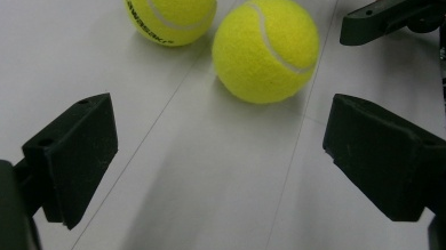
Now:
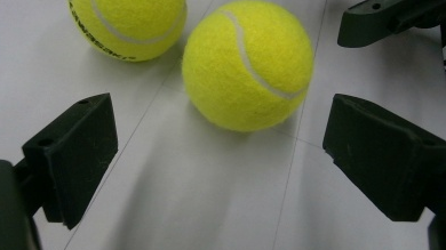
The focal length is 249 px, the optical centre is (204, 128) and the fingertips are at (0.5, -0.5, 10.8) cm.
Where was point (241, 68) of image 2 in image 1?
[261, 46]
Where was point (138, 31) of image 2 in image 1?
[179, 18]
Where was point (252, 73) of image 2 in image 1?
[270, 50]
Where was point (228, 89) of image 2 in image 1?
[250, 62]
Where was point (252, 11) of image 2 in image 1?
[272, 3]
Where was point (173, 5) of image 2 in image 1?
out of view
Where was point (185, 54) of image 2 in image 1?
[216, 37]
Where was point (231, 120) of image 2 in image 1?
[251, 89]
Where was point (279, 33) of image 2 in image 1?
[292, 20]
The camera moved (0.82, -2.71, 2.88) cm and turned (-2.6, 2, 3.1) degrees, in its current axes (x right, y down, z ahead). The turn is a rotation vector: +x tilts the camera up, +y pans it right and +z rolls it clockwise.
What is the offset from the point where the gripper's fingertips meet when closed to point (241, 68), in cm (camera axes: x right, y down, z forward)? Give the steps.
Same point in image 1: (261, 46)
Lens distortion: small
Without the rotation = (261, 46) rotated by (2.6, -2, -3.1) degrees = (248, 31)
Disparity in y = 31 - 68 = -37 px
Pixels from centre = 31 - 128 = -97 px
Depth = (focal length · move down - pixels from centre · move ahead) / disparity = (249 · (-2.71) - (-97) · 2.88) / (-37) = (-674.79 - (-279.36)) / (-37) = -395.43 / (-37) = 10.7 cm
Right of the camera = (x - centre x) · depth / focal length = (241 - 204) · 10.7 / 249 = 1.6 cm
Down from the camera = (y - centre y) · depth / focal length = (68 - 128) · 10.7 / 249 = -2.6 cm
Offset = (right, down, depth) - fingertips = (1.6, -2.6, 10.7) - (0.5, -0.5, 10.8) = (1.1, -2.1, -0.1) cm
Between the fingers? no
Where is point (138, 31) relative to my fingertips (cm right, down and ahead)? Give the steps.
Same point in image 1: (179, 18)
Lens distortion: small
Without the rotation = (179, 18) rotated by (2.6, -2, -3.1) degrees = (163, 5)
Disparity in y = 5 - 31 = -26 px
Pixels from centre = 5 - 128 = -123 px
Depth = (focal length · move down - pixels from centre · move ahead) / disparity = (249 · (-2.71) - (-123) · 2.88) / (-26) = (-674.79 - (-354.24)) / (-26) = -320.55 / (-26) = 12.3 cm
Right of the camera = (x - centre x) · depth / focal length = (138 - 204) · 12.3 / 249 = -3.3 cm
Down from the camera = (y - centre y) · depth / focal length = (31 - 128) · 12.3 / 249 = -4.8 cm
Offset = (right, down, depth) - fingertips = (-3.3, -4.8, 12.3) - (0.5, -0.5, 10.8) = (-3.8, -4.3, 1.5) cm
Between the fingers? no
